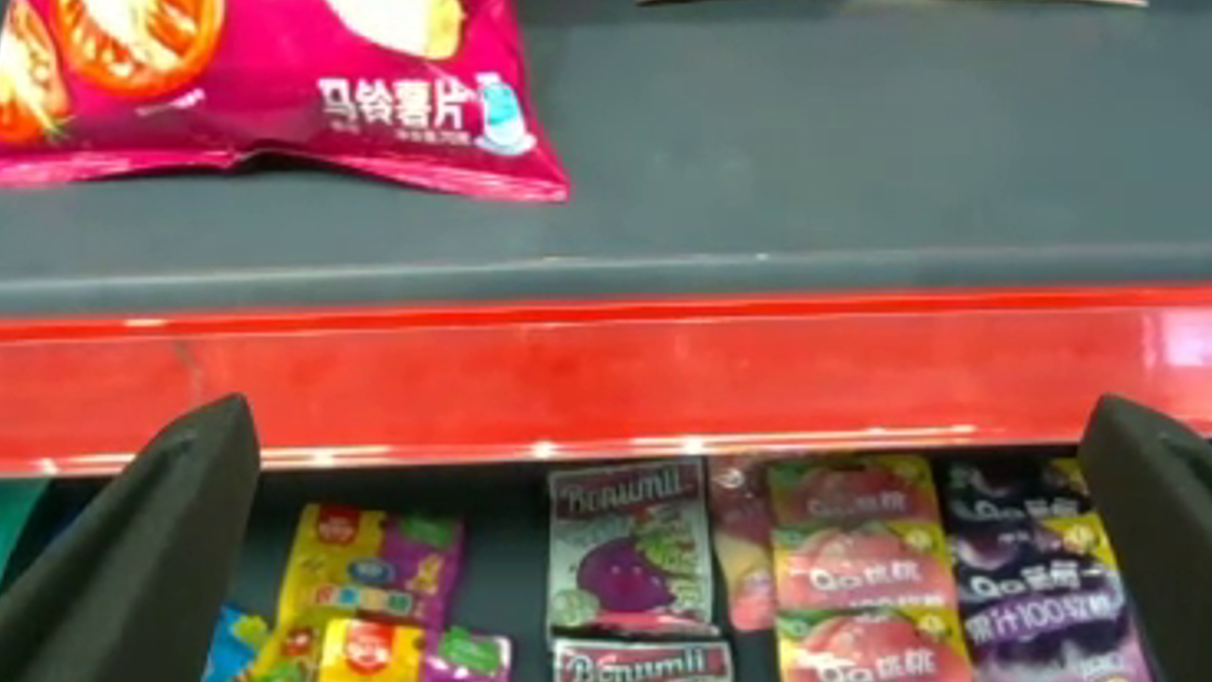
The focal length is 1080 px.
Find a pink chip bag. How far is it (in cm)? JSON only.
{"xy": [261, 11], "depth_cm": 26.1}
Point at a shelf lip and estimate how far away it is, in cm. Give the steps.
Pixel: (512, 380)
Edges: (593, 302), (598, 457)
Size in pixels = sqrt((598 - 593)^2 + (457 - 302)^2) = 155 px
True size: about 3.9 cm
Depth = focal length * true size / size in pixels = 1080 * 3.9 / 155 = 27.2 cm
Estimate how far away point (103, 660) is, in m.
0.086
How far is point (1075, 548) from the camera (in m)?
0.694
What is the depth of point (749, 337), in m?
0.262
